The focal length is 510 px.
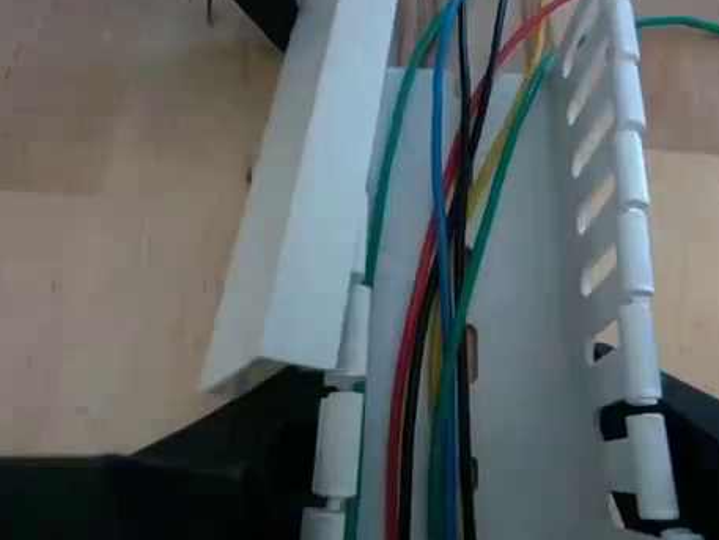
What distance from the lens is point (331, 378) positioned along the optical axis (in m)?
0.083

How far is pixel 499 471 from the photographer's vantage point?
0.346ft

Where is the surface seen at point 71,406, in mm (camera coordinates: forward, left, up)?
(115, 61, -29)

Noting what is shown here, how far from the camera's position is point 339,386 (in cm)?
8.3

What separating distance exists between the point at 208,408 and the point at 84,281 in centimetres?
4.2

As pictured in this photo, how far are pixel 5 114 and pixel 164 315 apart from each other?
67 millimetres

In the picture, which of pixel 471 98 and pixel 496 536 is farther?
pixel 471 98

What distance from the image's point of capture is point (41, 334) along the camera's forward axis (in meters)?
0.120

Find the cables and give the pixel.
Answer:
(447, 227)

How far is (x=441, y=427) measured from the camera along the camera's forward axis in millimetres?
107

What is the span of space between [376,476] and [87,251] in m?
0.085

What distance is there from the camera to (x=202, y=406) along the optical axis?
0.377 feet

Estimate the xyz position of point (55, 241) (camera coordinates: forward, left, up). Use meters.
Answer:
(0.128, 0.070, 0.007)

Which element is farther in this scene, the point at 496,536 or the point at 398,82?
the point at 398,82

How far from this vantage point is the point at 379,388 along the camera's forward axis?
0.112m

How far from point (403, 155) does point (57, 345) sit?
9.2cm

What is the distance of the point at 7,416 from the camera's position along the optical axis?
11.4cm
